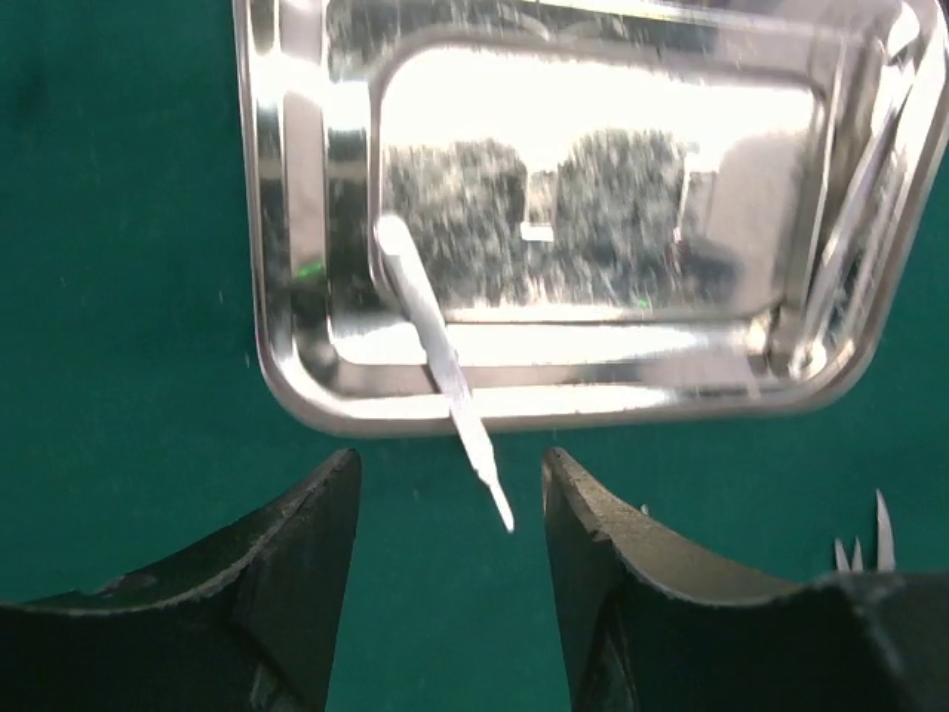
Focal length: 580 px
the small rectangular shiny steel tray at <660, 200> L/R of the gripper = right
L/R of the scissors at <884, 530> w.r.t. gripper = right
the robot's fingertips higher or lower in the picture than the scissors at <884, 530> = higher
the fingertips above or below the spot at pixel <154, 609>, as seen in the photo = above
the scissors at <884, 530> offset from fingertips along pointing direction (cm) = 5.3
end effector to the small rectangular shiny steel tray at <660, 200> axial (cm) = 10.2
